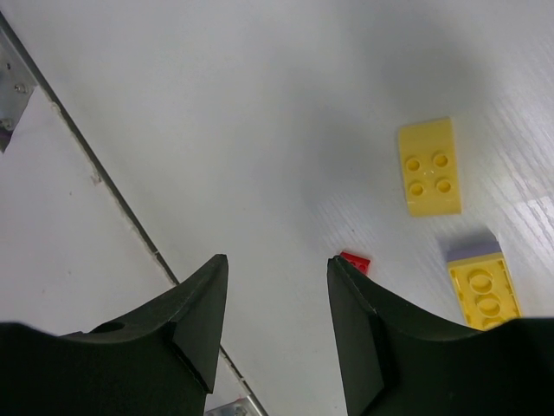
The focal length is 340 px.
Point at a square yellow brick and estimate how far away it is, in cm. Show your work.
Position in the image: (426, 143)
Opposite edges: (423, 123), (434, 214)
Apparent span = sqrt((434 - 423)**2 + (214 - 123)**2) = 92 px
Real span ~ 6.0 cm
Distance from the camera = focal length * real span / apparent span = 340 * 6.0 / 92 = 22.2 cm
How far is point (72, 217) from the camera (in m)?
0.41
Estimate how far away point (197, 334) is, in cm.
9.5
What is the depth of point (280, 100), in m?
0.26
